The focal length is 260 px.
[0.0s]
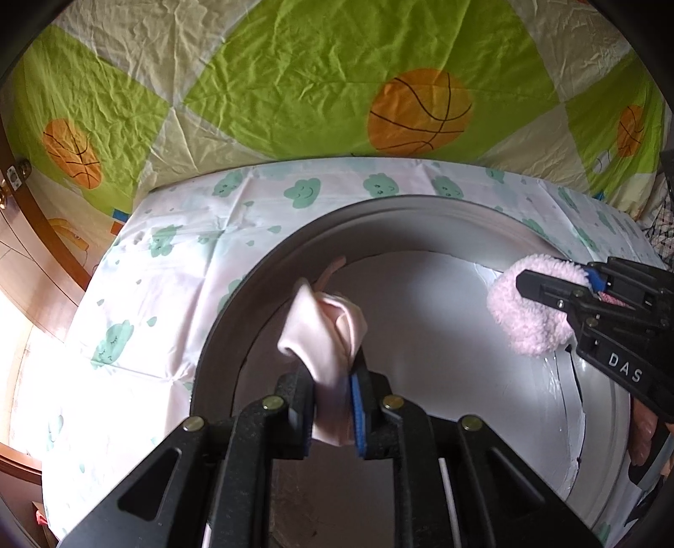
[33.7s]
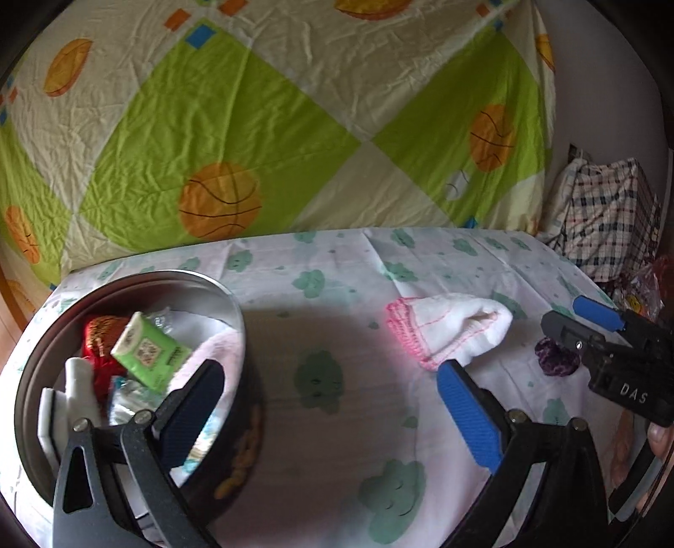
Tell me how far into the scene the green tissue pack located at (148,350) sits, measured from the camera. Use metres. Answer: Approximately 0.172 metres
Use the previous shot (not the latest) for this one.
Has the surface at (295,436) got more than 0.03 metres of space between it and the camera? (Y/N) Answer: Y
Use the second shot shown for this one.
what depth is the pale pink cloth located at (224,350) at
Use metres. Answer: Approximately 0.163 metres
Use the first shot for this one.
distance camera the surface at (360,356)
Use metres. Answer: Approximately 0.109 metres
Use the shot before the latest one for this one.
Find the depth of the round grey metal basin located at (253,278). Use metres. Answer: Approximately 0.136 metres
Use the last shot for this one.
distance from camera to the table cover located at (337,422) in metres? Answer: Approximately 0.182 metres
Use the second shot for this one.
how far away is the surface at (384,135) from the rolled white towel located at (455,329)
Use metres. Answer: Approximately 0.338 metres
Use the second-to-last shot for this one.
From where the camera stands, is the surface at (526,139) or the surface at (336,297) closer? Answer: The surface at (336,297)
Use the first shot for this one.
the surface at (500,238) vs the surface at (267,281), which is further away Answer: The surface at (500,238)
